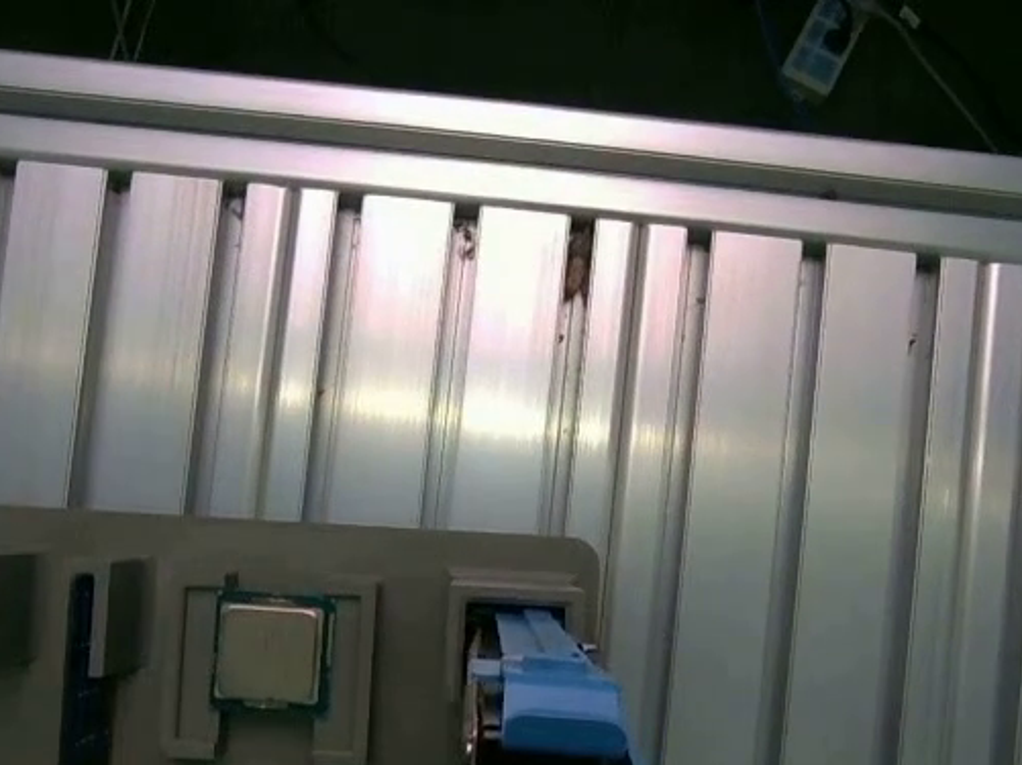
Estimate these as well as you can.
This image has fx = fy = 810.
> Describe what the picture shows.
A grey holder with a few parts in it sits on a grooved silver metal surface, with a bright blue object at the bottom and a dark area behind.
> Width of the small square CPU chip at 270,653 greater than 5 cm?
No.
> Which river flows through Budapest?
The Danube
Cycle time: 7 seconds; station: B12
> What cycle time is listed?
The listed cycle time is 7 seconds.
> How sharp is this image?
It is somewhat soft and grainy, with little fine detail.
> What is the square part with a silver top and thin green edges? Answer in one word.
Processor
